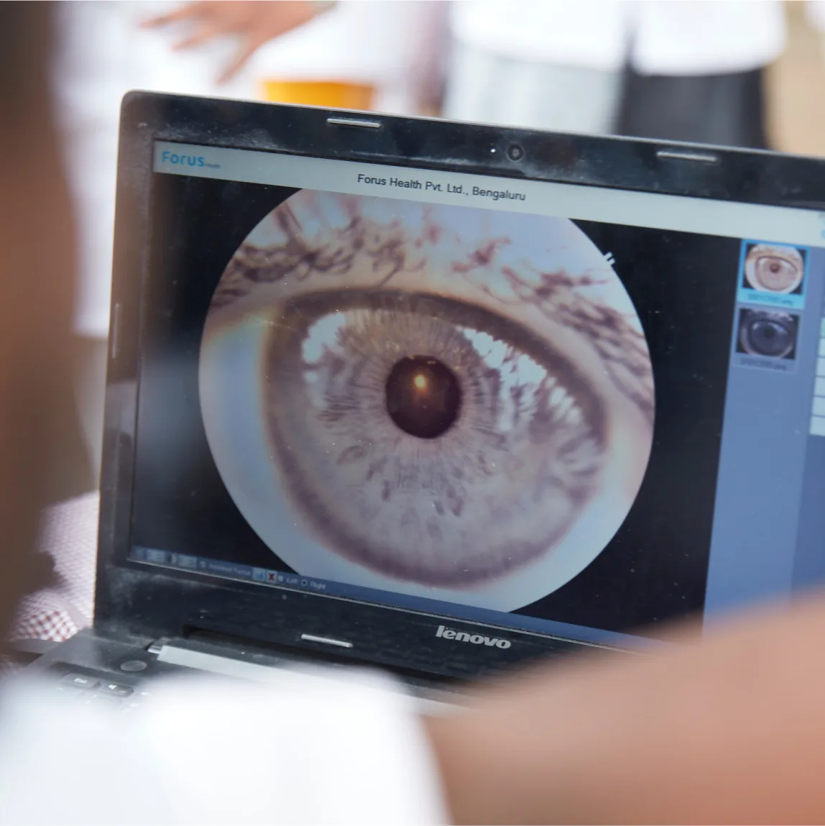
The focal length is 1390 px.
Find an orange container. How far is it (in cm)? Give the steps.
Pixel: (320, 93)
Edge pixels: (261, 89), (374, 97)
Apparent span = sqrt((374 - 261)**2 + (97 - 89)**2) = 113 px
Actual span ~ 13.0 cm
Distance = focal length * actual span / apparent span = 1390 * 13.0 / 113 = 159.9 cm
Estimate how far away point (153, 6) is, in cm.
152.4
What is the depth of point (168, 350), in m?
0.99
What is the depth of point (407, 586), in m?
0.97
